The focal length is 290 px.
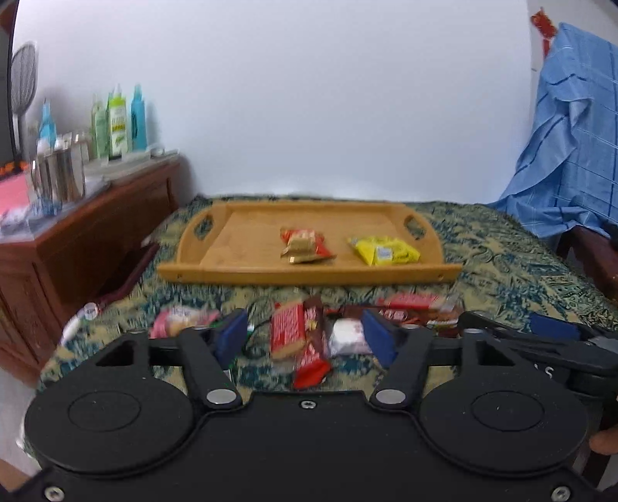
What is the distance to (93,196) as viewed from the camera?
0.385 m

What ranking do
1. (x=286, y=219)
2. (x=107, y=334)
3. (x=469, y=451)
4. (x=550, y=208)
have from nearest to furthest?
(x=469, y=451) → (x=107, y=334) → (x=286, y=219) → (x=550, y=208)

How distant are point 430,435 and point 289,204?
52.3cm

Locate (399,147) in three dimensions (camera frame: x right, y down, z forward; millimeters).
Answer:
(241, -253, 707)

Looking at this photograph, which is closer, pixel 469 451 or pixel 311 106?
pixel 469 451

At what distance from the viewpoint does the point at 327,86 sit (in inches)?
25.31

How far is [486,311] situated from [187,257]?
38.2 cm

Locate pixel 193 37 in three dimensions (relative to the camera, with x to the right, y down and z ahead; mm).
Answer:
(-303, -545, 573)

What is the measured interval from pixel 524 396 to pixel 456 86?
81.8 centimetres

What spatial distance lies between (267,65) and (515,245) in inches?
27.54

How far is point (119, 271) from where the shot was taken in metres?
0.381

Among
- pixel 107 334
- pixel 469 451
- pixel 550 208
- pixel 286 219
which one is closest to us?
pixel 469 451

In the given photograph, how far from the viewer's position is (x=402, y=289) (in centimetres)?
33.4

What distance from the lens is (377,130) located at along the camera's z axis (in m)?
0.690

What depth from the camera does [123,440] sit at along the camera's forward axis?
38 mm

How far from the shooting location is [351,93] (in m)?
0.650

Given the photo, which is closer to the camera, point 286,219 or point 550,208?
point 286,219

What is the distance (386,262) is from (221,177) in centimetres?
55.4

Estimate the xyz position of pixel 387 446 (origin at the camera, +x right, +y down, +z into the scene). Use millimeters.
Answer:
(16, 40, 45)

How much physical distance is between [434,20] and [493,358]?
2.745ft

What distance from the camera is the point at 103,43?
0.544 m

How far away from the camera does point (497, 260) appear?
0.396 m
